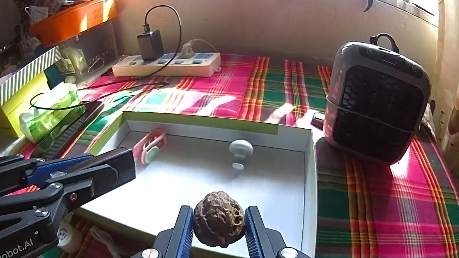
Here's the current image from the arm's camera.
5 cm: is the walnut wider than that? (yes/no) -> No.
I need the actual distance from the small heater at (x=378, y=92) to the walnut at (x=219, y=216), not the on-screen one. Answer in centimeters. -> 19.6
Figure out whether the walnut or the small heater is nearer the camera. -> walnut
